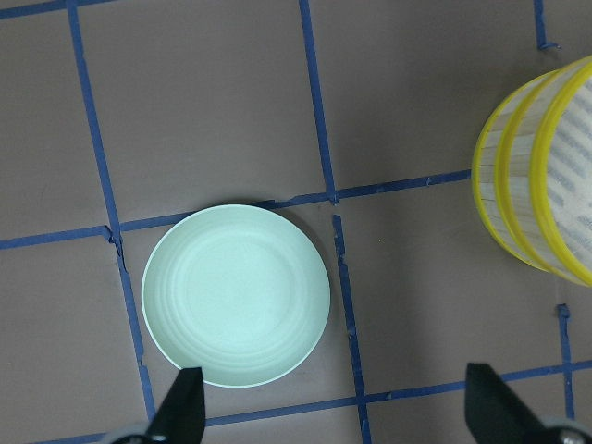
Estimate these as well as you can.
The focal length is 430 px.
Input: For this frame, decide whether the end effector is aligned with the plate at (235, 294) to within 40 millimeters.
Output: Nope.
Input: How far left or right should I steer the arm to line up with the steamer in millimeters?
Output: 186 right
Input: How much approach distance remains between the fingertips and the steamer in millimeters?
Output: 237
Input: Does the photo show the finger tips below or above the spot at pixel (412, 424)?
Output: Above.
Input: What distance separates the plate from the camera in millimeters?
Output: 487
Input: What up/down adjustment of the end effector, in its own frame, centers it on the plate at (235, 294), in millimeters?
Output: 60 down
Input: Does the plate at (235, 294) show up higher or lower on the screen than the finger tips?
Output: Higher.
